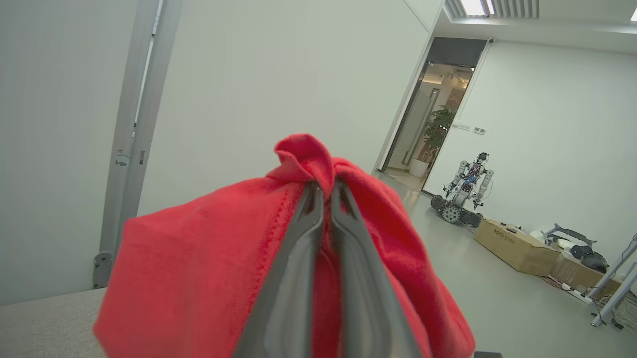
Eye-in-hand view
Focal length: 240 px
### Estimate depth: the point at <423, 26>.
1099 millimeters.

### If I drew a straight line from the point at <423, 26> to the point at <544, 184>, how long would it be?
3293 millimeters.

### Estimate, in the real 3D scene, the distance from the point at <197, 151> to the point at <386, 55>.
826 millimeters.

